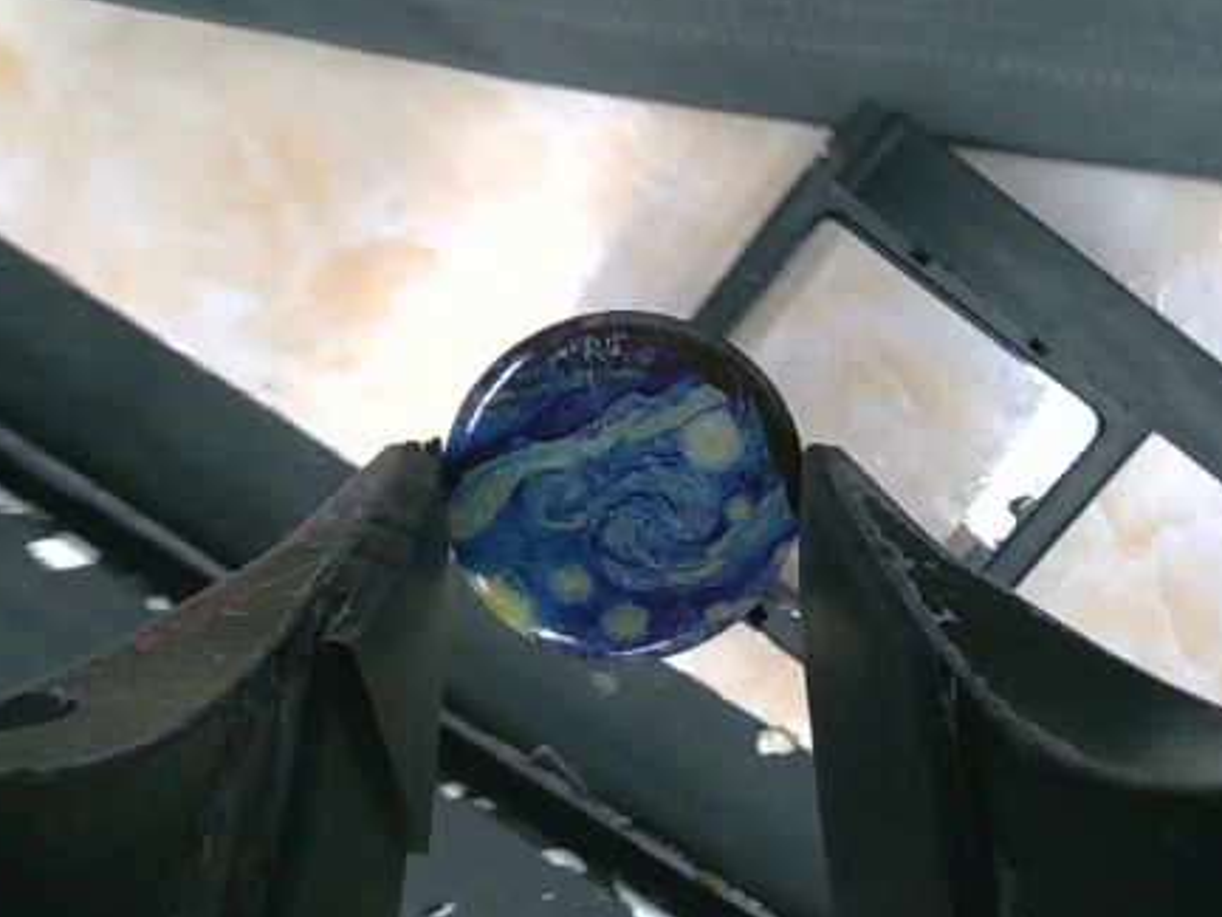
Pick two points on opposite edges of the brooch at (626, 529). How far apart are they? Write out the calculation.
True span ≈ 4.1 cm
Edges: (613, 311), (635, 658)
Span in the image = √((635 − 613)² + (658 − 311)²) = 348 px
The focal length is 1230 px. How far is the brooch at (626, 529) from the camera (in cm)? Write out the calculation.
Depth = focal length × true span ÷ span in the image = 1230 × 4.1 ÷ 348 = 14.5 cm
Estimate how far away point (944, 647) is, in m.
0.09
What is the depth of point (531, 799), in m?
0.23
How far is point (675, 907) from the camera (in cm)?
22.5
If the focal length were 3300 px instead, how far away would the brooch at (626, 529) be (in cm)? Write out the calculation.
Depth = focal length × true span ÷ span in the image = 3300 × 4.1 ÷ 348 = 38.9 cm
